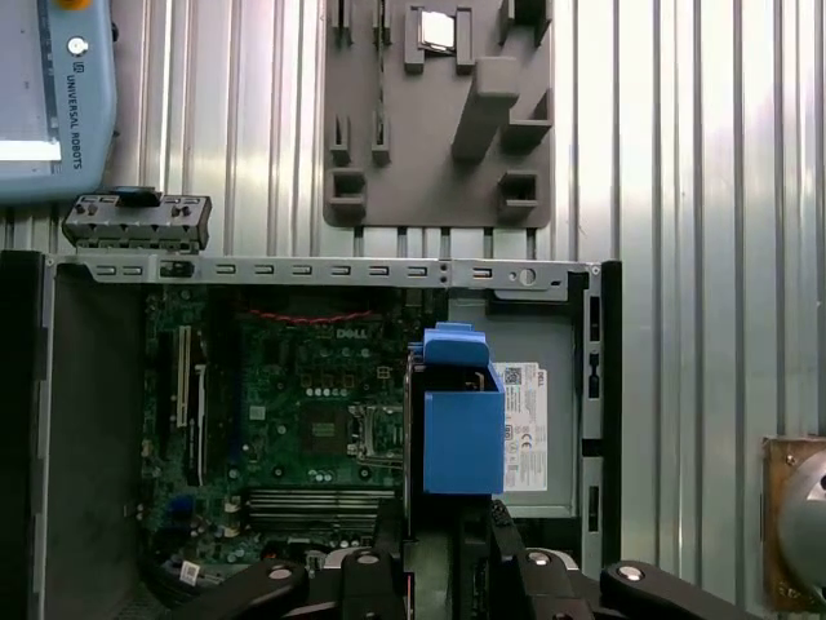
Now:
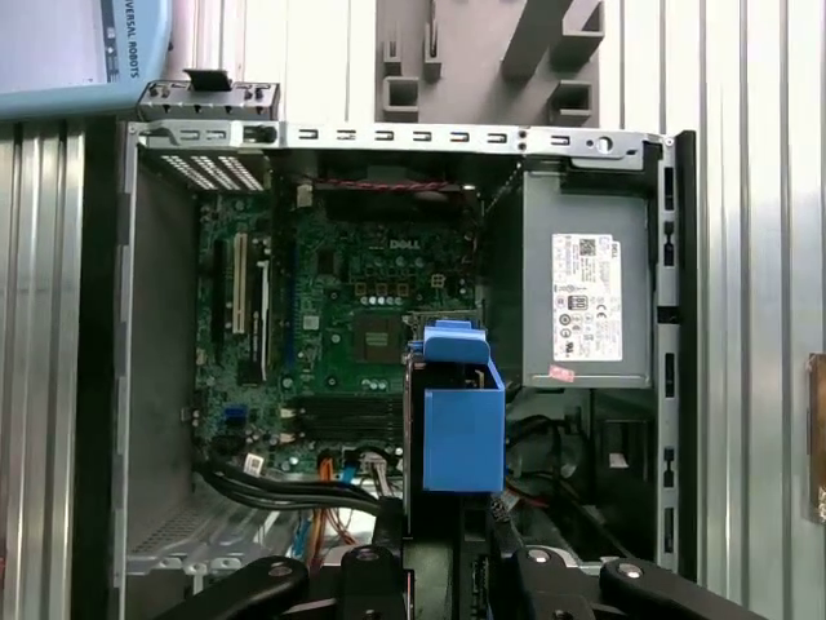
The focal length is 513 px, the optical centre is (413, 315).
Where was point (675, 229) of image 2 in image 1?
[600, 360]
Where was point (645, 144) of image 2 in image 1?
[570, 274]
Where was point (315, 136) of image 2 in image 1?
[233, 270]
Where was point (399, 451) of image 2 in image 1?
[344, 545]
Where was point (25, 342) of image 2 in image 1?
out of view
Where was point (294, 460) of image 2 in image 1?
[240, 552]
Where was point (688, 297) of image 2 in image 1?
[612, 431]
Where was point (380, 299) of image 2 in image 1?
[325, 390]
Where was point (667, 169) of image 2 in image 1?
[593, 299]
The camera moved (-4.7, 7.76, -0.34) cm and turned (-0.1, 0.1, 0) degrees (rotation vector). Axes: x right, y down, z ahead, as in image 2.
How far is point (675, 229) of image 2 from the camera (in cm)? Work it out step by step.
In image 1: (600, 360)
Lens distortion: small
Corrected for the turn = (600, 360) rotated by (0.1, -0.1, 0) degrees = (599, 359)
Parallax in y = 359 - 229 = 130 px
Pixels from centre = 359 - 315 = 44 px
Depth = (focal length · move down - pixels from centre · move ahead) / parallax = (513 · 7.76 - 44 · (-0.34)) / 130 = (3980.88 - (-14.96)) / 130 = 3995.84 / 130 = 30.7 cm
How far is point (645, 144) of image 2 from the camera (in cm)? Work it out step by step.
In image 1: (570, 274)
Lens distortion: small
Corrected for the turn = (570, 274) rotated by (0.1, -0.1, 0) degrees = (569, 273)
Parallax in y = 273 - 144 = 129 px
Pixels from centre = 273 - 315 = -42 px
Depth = (focal length · move down - pixels from centre · move ahead) / parallax = (513 · 7.76 - (-42) · (-0.34)) / 129 = (3980.88 - 14.28) / 129 = 3966.6 / 129 = 30.7 cm
